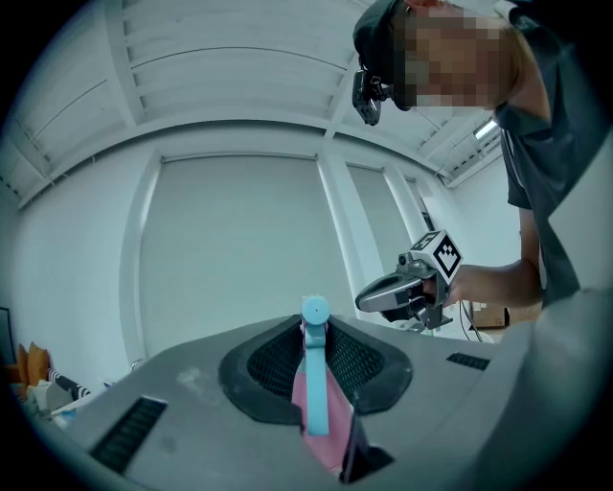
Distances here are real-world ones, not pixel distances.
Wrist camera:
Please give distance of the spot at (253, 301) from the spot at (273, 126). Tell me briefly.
The distance is about 1430mm.
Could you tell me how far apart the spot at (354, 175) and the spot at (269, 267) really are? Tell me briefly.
That's roughly 1246mm.
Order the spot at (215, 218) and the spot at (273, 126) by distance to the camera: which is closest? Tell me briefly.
The spot at (215, 218) is nearer.
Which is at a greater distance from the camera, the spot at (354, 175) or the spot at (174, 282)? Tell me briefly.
It would be the spot at (354, 175).
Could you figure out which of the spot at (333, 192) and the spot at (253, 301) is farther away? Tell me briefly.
The spot at (333, 192) is the more distant one.
